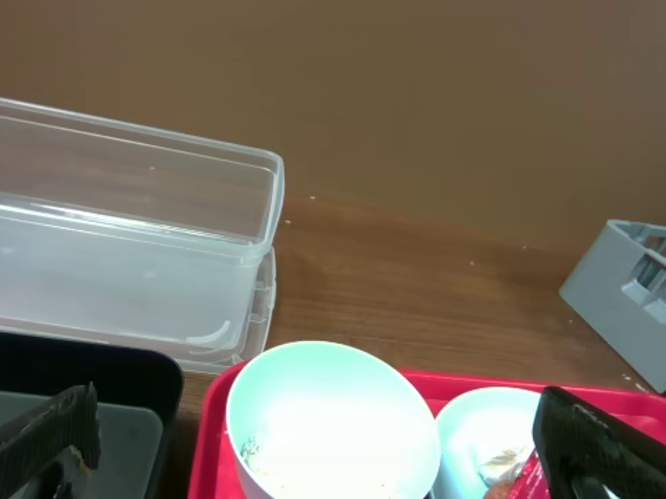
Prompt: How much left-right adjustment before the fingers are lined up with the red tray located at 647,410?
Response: 276 mm right

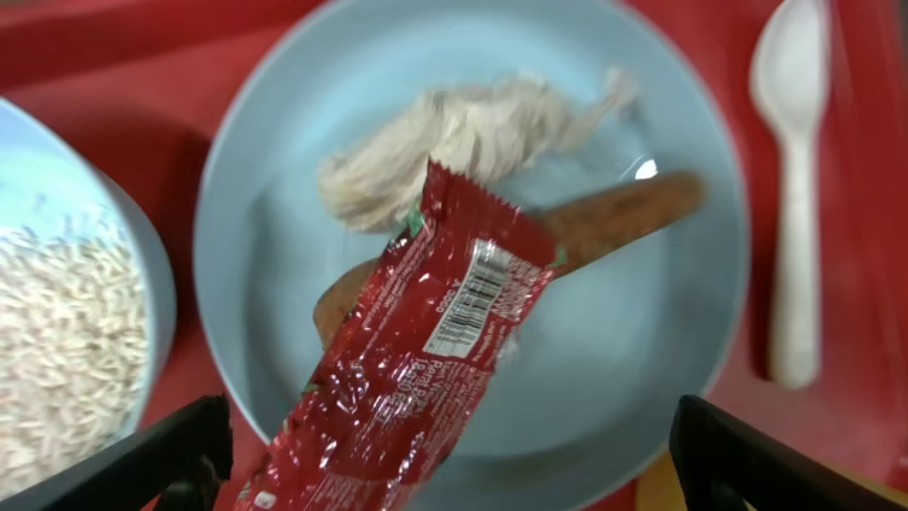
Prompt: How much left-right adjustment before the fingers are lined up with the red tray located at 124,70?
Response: 102 mm left

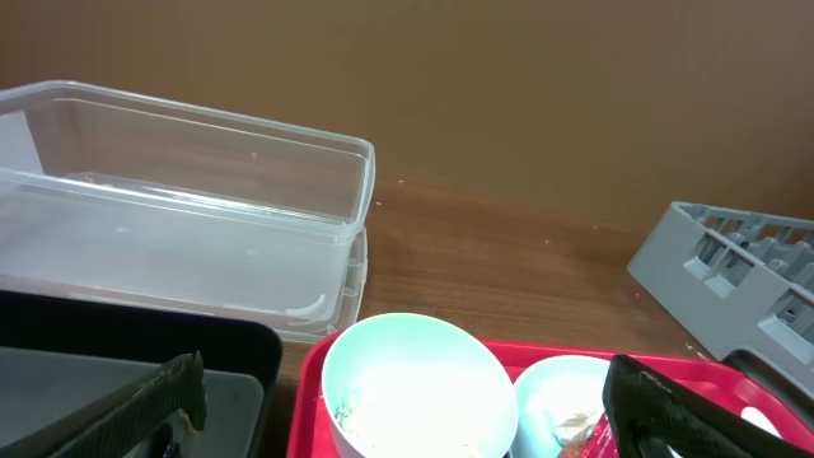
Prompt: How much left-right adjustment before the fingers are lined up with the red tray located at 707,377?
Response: 277 mm right

